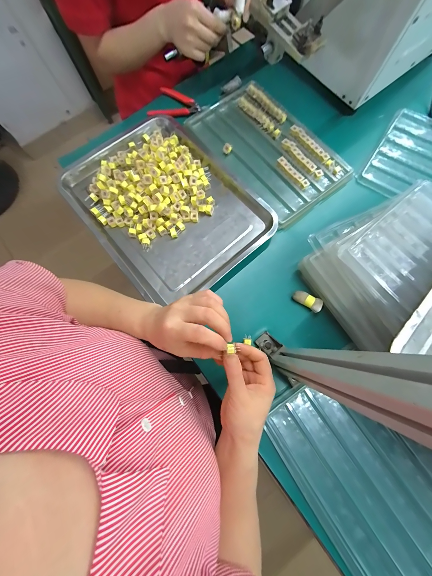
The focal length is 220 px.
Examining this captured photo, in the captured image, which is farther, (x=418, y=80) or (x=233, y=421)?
(x=418, y=80)

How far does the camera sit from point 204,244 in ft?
1.415

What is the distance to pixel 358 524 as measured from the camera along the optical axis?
308 millimetres

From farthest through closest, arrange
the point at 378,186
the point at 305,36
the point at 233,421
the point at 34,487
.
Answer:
1. the point at 378,186
2. the point at 305,36
3. the point at 233,421
4. the point at 34,487

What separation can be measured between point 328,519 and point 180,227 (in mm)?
516

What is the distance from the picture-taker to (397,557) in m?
0.296

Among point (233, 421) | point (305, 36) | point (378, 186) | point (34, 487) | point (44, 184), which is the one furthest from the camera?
point (44, 184)

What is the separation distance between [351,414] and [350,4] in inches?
26.95

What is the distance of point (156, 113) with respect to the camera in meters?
0.489

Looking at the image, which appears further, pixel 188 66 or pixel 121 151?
pixel 188 66

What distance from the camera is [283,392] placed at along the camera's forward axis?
13.92 inches

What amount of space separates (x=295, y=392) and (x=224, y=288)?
0.677 feet

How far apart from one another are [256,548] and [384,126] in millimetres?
781

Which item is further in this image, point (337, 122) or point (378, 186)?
point (337, 122)

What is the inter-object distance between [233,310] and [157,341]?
0.174 m

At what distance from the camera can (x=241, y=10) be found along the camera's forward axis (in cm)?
40.7

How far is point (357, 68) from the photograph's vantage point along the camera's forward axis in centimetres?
42.5

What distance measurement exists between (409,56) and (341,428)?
71.2 centimetres

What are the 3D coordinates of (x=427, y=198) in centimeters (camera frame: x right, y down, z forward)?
(33.5, -14.1, 34.6)

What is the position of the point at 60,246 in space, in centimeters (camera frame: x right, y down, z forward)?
(-97.9, -25.9, 138.1)

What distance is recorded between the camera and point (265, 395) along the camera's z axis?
10.05 inches

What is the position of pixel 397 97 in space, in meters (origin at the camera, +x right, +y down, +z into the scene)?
(0.415, -0.435, 0.500)

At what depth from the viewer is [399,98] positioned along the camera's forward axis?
1.636ft
